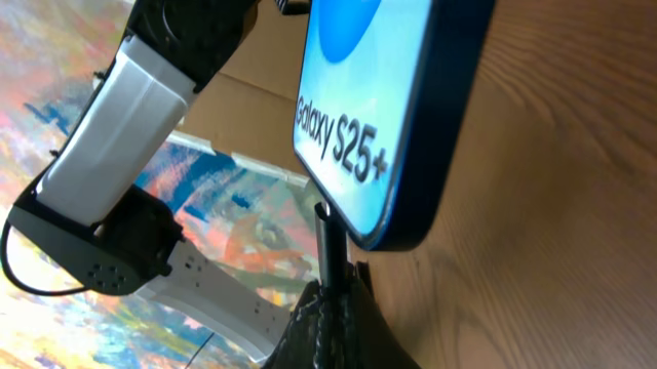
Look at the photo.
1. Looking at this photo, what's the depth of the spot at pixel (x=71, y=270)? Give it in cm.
Around 29.8cm
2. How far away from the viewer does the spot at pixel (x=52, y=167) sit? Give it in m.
Around 0.265m
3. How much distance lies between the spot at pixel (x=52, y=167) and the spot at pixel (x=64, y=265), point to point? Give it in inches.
Around 3.6in
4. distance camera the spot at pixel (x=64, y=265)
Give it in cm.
Around 29.4cm
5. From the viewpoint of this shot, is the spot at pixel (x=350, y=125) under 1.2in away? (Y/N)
N
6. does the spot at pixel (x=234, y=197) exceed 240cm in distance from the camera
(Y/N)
N
